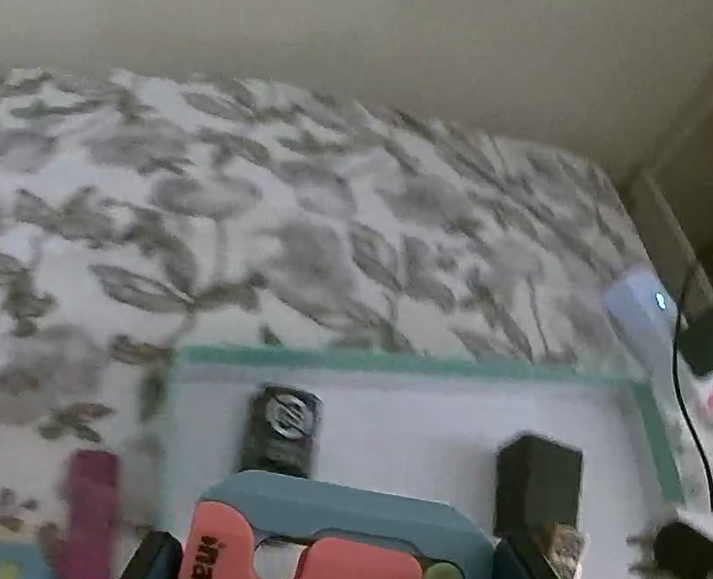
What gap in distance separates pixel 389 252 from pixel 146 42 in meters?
0.299

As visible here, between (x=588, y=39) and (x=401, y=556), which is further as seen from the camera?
(x=588, y=39)

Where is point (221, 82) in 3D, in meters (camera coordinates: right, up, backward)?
(-0.109, 0.179, -0.427)

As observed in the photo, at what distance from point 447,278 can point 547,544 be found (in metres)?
0.186

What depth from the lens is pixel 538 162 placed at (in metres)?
0.507

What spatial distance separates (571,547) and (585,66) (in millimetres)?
478

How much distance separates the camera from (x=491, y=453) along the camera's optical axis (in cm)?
28.1

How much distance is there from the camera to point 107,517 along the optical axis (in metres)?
0.200

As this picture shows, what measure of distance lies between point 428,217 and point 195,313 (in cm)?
18.7

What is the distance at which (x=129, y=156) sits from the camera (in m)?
0.344

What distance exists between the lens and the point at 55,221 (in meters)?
0.292

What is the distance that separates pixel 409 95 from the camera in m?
0.512

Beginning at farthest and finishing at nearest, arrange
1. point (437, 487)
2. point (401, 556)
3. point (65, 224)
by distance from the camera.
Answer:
point (65, 224) → point (437, 487) → point (401, 556)

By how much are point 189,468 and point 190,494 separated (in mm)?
12

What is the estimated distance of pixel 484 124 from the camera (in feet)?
1.788

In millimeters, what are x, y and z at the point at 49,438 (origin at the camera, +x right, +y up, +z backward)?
(-143, -64, -217)

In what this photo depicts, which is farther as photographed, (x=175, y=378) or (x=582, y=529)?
(x=582, y=529)

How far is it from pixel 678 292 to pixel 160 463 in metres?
0.523

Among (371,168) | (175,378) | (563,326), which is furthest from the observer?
(371,168)

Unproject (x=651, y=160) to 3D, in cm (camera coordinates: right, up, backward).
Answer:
(35.5, 17.3, -58.4)

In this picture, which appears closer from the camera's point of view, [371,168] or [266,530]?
[266,530]

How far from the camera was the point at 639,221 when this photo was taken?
59.8 centimetres

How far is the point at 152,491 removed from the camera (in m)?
0.218
